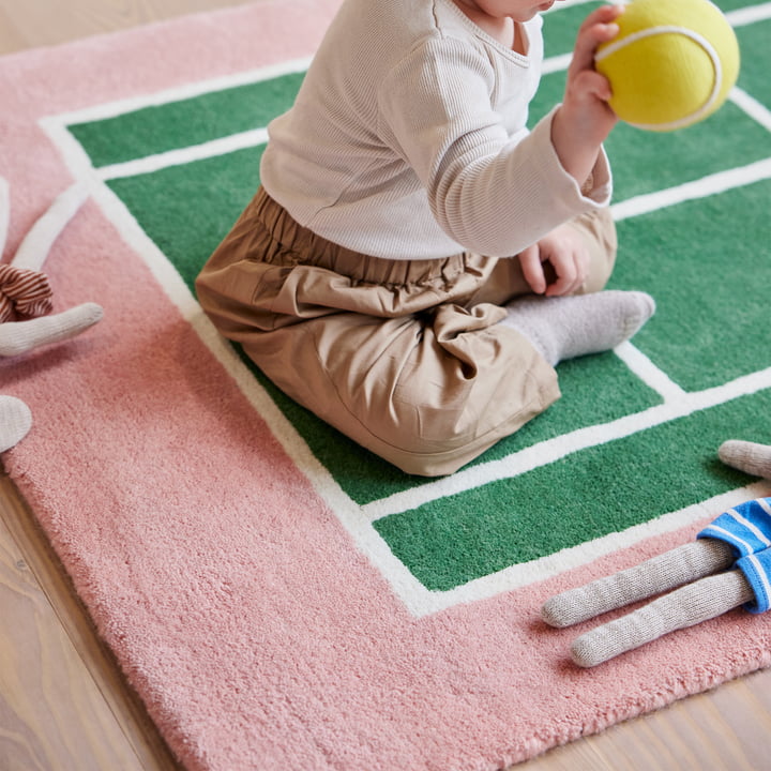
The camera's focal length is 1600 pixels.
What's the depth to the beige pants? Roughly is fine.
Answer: 1.10 metres
